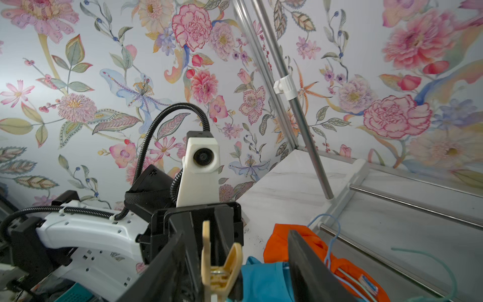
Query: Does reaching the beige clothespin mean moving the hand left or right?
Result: left
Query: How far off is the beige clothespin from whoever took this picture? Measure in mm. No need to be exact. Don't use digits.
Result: one hundred fourteen millimetres
